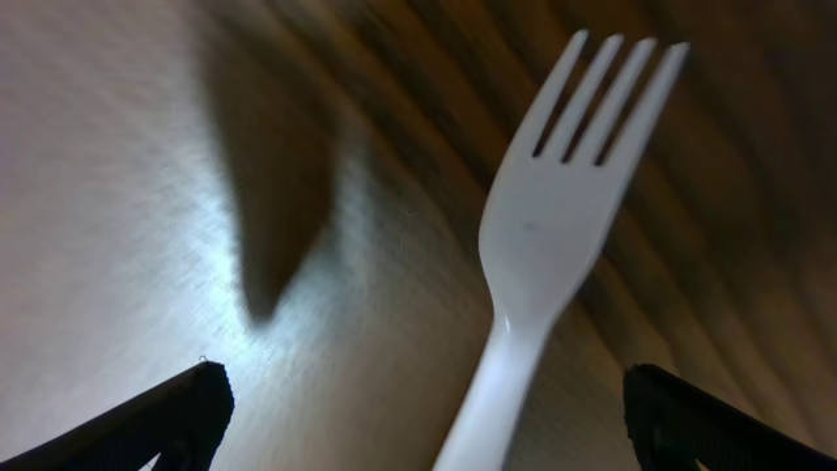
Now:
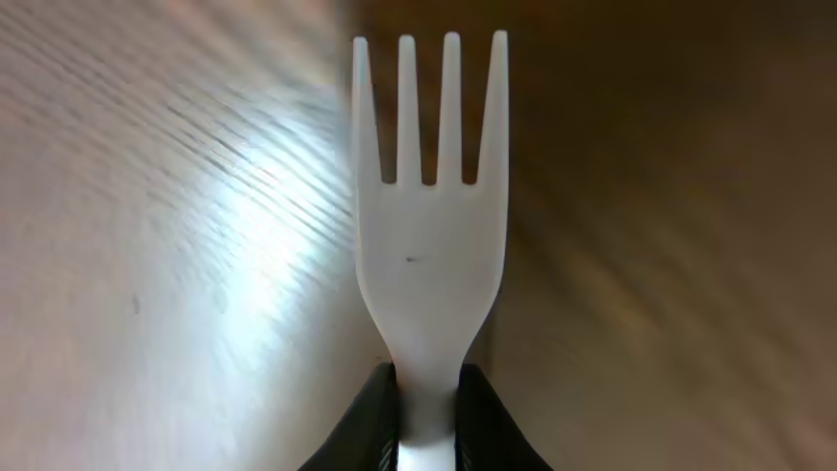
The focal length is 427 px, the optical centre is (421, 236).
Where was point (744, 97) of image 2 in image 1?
out of view
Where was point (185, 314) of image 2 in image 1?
[264, 420]
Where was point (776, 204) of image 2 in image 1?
out of view
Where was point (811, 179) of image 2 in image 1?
out of view
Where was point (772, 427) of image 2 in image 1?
out of view
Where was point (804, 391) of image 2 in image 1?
out of view
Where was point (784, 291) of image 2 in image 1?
out of view
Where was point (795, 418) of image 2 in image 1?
out of view
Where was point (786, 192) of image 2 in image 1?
out of view
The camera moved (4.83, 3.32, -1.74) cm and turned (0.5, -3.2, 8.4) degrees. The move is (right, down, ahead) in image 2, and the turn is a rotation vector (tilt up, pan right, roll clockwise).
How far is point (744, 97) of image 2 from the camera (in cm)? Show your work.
Match in image 1: out of view, so can't triangulate
Estimated depth ≈ 11.2 cm
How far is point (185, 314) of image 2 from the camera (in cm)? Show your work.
Match in image 1: (264, 420)
Lens distortion: small
With the camera's turn undone = (264, 420) rotated by (-0.5, 3.2, -8.4) degrees = (318, 440)
Shift in x = 318 − 185 = 133 px
Pixels from centre = 318 − 421 = -103 px
Depth = (focal length × move right − pixels from centre × move ahead) ÷ shift = (427 × 4.83 − (-103) × (-1.74)) ÷ 133 = (2062.41 − 179.22) ÷ 133 = 1883.19 ÷ 133 = 14.2 cm
